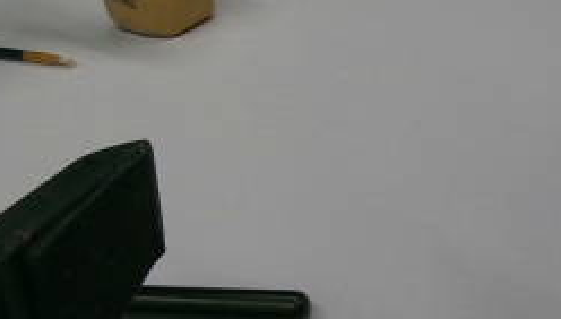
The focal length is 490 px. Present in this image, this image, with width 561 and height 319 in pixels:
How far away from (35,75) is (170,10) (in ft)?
0.331

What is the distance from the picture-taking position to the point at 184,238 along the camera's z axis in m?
0.215

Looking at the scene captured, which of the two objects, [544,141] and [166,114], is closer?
[544,141]

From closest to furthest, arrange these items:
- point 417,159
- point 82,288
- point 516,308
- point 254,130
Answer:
point 82,288
point 516,308
point 417,159
point 254,130

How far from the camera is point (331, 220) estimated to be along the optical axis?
20.9cm

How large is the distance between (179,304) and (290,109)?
0.455 feet

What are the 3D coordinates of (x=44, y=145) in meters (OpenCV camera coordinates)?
(-0.126, -0.008, 0.288)

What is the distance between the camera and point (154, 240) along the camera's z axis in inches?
3.50

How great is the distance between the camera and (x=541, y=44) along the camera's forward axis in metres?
0.307

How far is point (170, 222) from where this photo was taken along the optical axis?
0.224 meters

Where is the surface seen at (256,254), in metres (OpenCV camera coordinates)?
(-0.009, 0.038, 0.202)

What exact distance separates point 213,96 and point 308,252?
143mm

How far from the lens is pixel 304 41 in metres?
0.352

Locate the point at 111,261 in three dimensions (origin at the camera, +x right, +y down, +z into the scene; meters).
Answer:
(-0.024, 0.015, 0.076)

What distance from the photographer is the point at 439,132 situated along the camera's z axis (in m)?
0.247

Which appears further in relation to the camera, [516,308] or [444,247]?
[444,247]

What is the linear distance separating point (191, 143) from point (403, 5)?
21.9 cm

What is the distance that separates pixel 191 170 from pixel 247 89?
0.079 metres

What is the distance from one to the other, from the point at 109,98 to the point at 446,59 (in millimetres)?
214

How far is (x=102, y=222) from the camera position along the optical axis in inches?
2.91

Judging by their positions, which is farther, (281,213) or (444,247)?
(281,213)

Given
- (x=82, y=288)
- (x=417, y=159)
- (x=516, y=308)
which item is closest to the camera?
(x=82, y=288)

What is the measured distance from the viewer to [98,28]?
41.5 cm
